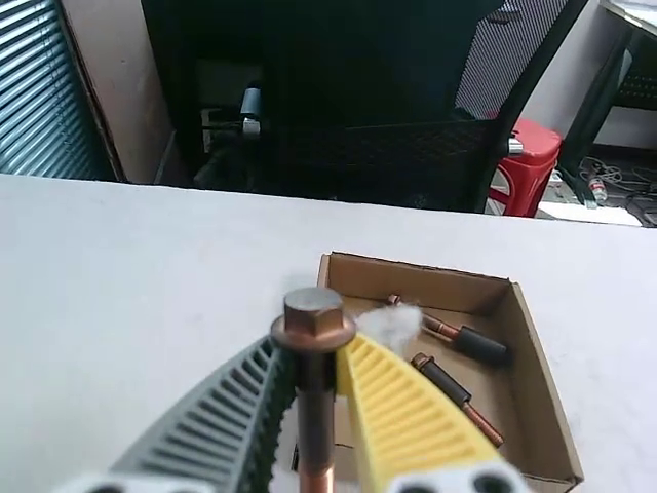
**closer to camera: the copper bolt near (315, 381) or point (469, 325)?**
copper bolt near (315, 381)

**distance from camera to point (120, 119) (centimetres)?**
143

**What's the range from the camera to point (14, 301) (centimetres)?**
36

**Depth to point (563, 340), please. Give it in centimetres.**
36

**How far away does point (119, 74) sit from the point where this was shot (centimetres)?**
143

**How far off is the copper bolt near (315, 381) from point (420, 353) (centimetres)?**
22

